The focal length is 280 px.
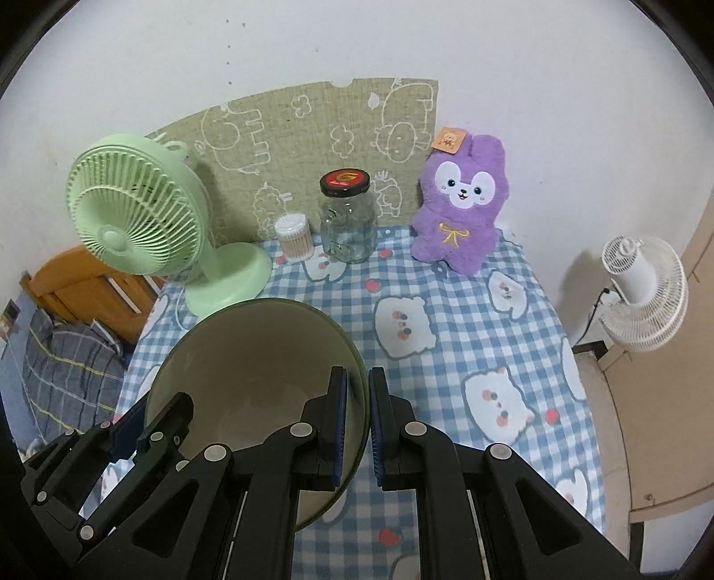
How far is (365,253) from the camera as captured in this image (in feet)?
1.434

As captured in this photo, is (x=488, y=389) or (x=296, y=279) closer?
(x=488, y=389)

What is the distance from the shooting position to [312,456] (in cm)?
6.9

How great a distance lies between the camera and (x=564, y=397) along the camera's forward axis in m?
0.269

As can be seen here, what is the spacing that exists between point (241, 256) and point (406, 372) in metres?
0.341

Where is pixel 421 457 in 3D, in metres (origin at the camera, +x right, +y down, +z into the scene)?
(0.019, 0.042, 0.068)

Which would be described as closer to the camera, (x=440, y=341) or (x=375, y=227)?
(x=440, y=341)

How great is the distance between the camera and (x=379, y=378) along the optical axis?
106 millimetres

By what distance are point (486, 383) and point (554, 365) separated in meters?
0.114

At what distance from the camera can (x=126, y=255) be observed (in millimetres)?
240

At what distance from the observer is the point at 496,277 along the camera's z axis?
1.305ft

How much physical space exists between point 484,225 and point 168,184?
402mm

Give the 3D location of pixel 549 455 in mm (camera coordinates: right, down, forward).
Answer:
(230, 176, 229)

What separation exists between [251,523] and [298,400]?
10.5 centimetres

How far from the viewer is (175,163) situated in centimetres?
19.8

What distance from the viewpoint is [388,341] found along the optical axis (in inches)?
13.92

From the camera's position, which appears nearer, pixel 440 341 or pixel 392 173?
pixel 440 341
